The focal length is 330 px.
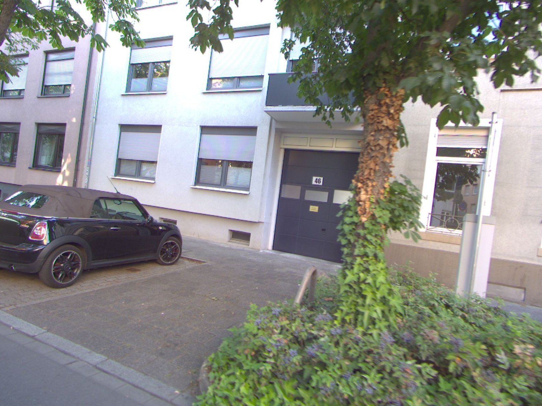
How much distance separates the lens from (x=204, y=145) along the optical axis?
1085 centimetres

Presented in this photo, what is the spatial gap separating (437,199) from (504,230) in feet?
4.91

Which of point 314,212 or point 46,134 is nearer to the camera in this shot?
point 314,212

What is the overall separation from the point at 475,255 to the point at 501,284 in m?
2.89

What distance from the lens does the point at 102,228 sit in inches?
214

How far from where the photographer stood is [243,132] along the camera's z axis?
1023 centimetres

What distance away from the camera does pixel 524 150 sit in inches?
287

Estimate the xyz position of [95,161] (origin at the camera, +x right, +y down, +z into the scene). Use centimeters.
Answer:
(-673, -154, 1279)

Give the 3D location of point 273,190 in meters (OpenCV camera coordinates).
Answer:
(0.07, -0.35, 10.11)

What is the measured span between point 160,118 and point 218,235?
4.52 metres

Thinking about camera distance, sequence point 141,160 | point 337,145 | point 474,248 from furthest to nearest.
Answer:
point 141,160, point 337,145, point 474,248

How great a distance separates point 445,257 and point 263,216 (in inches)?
190

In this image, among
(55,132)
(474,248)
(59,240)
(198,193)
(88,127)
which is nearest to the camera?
(59,240)

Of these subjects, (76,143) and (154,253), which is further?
(76,143)

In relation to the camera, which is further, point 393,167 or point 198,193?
point 198,193

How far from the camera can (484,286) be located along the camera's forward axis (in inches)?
202

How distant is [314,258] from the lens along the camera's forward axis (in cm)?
968

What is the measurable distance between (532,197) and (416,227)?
6091 millimetres

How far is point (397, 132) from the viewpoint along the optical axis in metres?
2.90

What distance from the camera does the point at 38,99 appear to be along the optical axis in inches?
572

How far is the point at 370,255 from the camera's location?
2774mm

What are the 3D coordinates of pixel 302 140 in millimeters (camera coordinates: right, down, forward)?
(926, -1794, 9975)

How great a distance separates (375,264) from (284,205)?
741 cm
